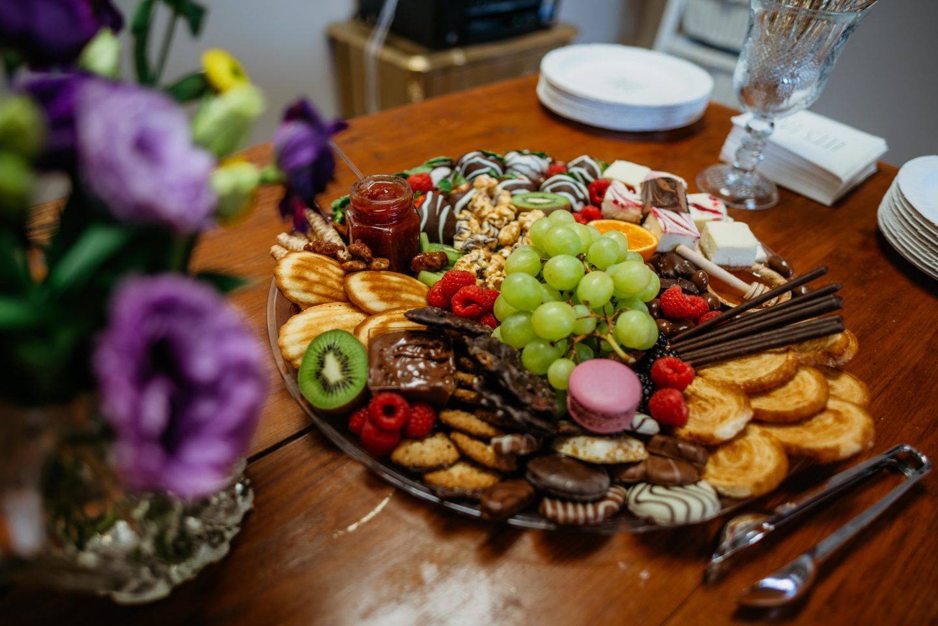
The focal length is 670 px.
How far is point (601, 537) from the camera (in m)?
0.383
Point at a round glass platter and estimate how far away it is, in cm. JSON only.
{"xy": [410, 479], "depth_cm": 39.0}
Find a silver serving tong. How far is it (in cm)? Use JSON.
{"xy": [797, 506], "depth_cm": 38.5}
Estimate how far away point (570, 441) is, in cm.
40.0
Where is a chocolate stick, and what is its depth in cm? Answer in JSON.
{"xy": [763, 324], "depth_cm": 46.2}
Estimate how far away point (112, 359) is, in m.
0.225
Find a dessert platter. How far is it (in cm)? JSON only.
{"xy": [563, 342], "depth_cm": 44.6}
